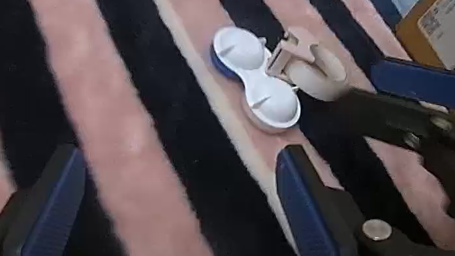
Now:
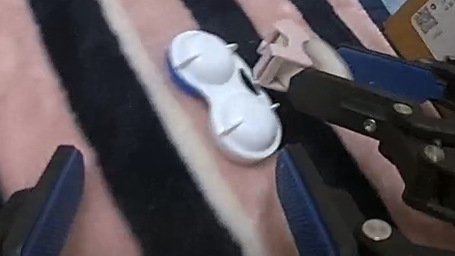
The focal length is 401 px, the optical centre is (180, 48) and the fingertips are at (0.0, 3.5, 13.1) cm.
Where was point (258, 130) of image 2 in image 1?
[283, 105]
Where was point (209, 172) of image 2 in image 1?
[243, 138]
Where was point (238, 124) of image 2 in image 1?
[266, 99]
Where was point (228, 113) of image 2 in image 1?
[258, 91]
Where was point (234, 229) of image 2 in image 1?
[266, 191]
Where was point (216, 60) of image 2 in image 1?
[250, 50]
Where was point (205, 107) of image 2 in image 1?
[240, 87]
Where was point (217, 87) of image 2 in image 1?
[250, 71]
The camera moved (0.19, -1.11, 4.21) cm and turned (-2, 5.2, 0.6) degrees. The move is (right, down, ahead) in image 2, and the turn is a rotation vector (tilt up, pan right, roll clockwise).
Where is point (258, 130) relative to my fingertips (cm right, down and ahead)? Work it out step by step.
Match in image 1: (283, 105)
Lens distortion: small
With the camera's turn undone = (283, 105) rotated by (2, -5.2, -0.6) degrees = (245, 89)
Shift in y = 89 - 130 = -41 px
Pixels from centre = 89 - 48 = 41 px
Depth = (focal length * move down - pixels from centre * move ahead) / shift = (401 * (-1.11) - 41 * 4.21) / (-41) = (-445.11 - 172.61) / (-41) = -617.72 / (-41) = 15.1 cm
Right of the camera = (x - centre x) * depth / focal length = (258 - 180) * 15.1 / 401 = 2.9 cm
Down from the camera = (y - centre y) * depth / focal length = (130 - 48) * 15.1 / 401 = 3.1 cm
From the fingertips = (right, down, depth) - fingertips = (2.9, 3.1, 15.1) - (0.0, 3.5, 13.1) = (2.9, -0.4, 2.0) cm
Between the fingers? no
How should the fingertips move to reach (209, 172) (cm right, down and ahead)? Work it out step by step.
Match in image 1: (243, 138)
Lens distortion: small
With the camera's turn undone = (243, 138) rotated by (2, -5.2, -0.6) degrees = (207, 122)
Shift in y = 122 - 172 = -50 px
Pixels from centre = 122 - 48 = 74 px
Depth = (focal length * move down - pixels from centre * move ahead) / shift = (401 * (-1.11) - 74 * 4.21) / (-50) = (-445.11 - 311.54) / (-50) = -756.65 / (-50) = 15.1 cm
Right of the camera = (x - centre x) * depth / focal length = (209 - 180) * 15.1 / 401 = 1.1 cm
Down from the camera = (y - centre y) * depth / focal length = (172 - 48) * 15.1 / 401 = 4.7 cm
From the fingertips = (right, down, depth) - fingertips = (1.1, 4.7, 15.1) - (0.0, 3.5, 13.1) = (1.1, 1.2, 2.0) cm
Between the fingers? no
